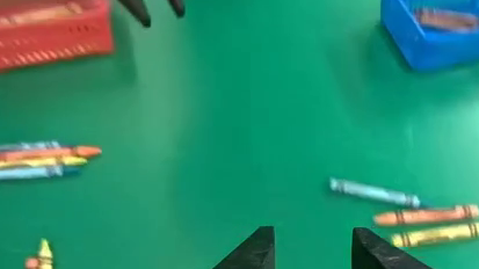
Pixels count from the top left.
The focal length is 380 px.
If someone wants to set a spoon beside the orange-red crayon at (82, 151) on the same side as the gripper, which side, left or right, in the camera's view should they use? right
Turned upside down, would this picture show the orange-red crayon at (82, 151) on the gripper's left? no
